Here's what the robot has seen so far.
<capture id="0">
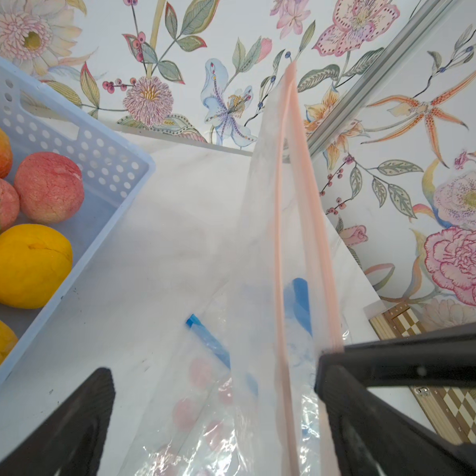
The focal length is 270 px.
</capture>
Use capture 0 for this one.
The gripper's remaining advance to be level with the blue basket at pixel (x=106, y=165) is 25.0 cm.
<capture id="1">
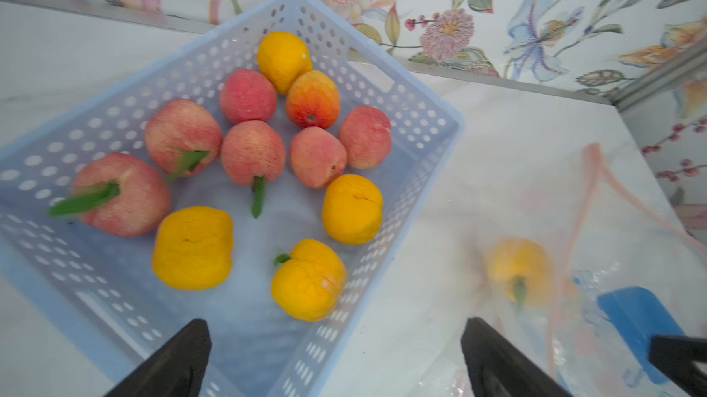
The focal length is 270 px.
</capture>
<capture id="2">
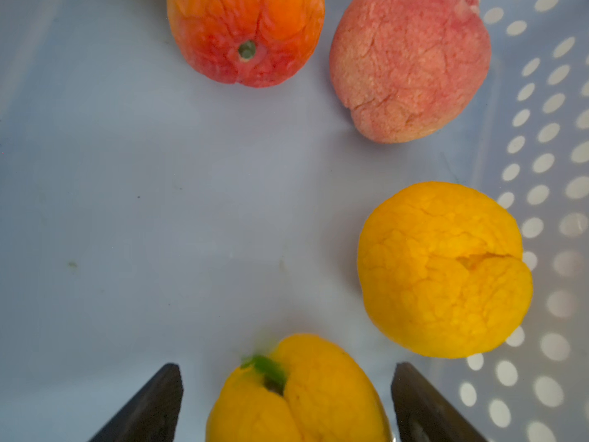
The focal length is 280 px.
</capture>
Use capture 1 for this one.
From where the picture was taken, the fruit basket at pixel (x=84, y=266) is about 20.6 cm away.
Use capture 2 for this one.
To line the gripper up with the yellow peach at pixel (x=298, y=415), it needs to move 0.3 cm right.
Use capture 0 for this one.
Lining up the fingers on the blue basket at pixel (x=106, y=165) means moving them 13.2 cm left and 1.2 cm up.
